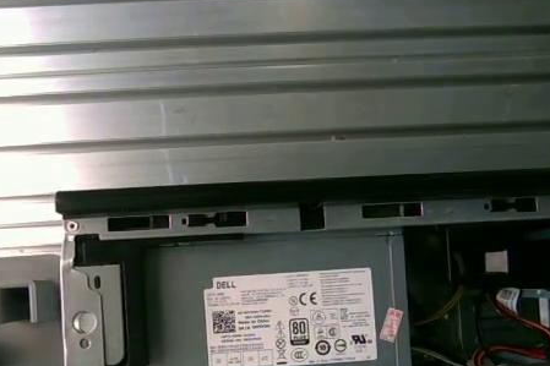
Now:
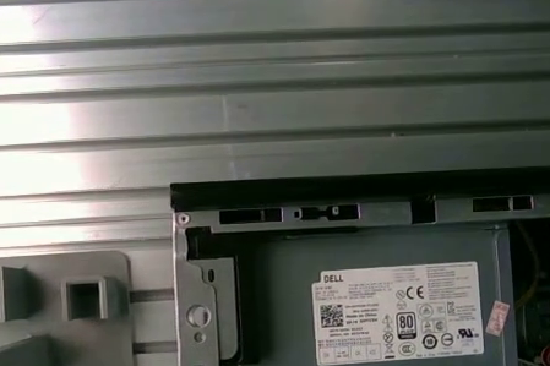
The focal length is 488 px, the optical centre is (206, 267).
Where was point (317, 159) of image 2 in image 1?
[255, 163]
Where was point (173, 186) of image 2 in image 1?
[58, 194]
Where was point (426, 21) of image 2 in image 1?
[365, 25]
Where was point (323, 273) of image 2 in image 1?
[216, 279]
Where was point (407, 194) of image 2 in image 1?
[295, 200]
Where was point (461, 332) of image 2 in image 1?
[354, 338]
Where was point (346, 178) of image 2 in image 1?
[232, 185]
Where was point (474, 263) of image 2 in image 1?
[368, 270]
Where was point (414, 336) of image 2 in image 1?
[307, 341]
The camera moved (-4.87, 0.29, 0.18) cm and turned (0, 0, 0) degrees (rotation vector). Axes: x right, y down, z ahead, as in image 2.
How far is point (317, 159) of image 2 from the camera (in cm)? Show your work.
Match in image 1: (255, 163)
Lens distortion: small
Without the rotation = (255, 163) rotated by (0, 0, 0) degrees = (255, 163)
Shift in x = 255 - 317 = -62 px
Pixels from centre = 255 - 206 = 49 px
Depth = (focal length * move right - pixels from centre * move ahead) / shift = (488 * (-4.87) - 49 * 0.18) / (-62) = (-2376.56 - 8.82) / (-62) = -2385.38 / (-62) = 38.5 cm
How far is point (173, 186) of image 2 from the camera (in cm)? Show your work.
Match in image 1: (58, 194)
Lens distortion: small
Without the rotation = (58, 194) rotated by (0, 0, 0) degrees = (58, 194)
Shift in x = 58 - 173 = -115 px
Pixels from centre = 58 - 206 = -148 px
Depth = (focal length * move right - pixels from centre * move ahead) / shift = (488 * (-4.87) - (-148) * 0.18) / (-115) = (-2376.56 - (-26.64)) / (-115) = -2349.92 / (-115) = 20.4 cm
